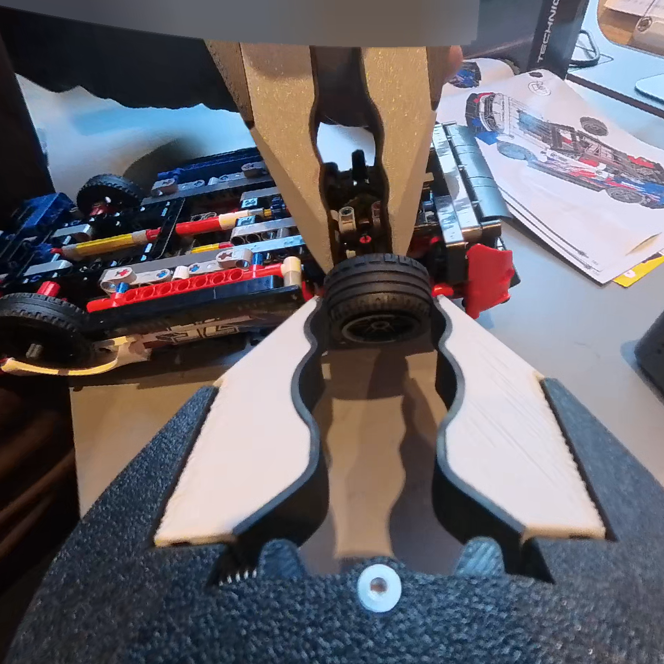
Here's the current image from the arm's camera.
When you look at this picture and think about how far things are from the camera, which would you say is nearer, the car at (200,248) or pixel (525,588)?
In this photo, of the car at (200,248) and pixel (525,588), the one closer to the camera is pixel (525,588).

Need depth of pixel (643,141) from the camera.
The camera depth at pixel (643,141) is 35.1 cm.

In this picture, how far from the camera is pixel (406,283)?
In this image, the depth of pixel (406,283) is roughly 13.6 cm.

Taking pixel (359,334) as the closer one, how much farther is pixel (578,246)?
Along the optical axis, pixel (578,246) lies beyond pixel (359,334) by 11.1 cm.

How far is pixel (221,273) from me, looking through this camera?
Seen from the camera, pixel (221,273) lies at a depth of 18.1 cm.

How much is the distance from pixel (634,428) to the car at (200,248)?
The distance from pixel (634,428) to the car at (200,248) is 23.9 cm.

